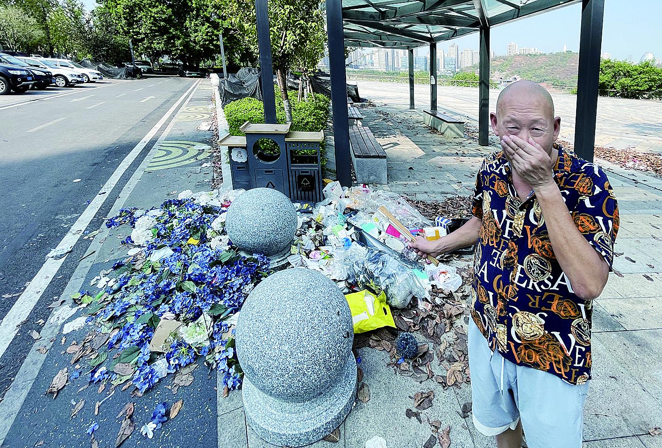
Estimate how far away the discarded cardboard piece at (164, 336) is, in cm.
327.5
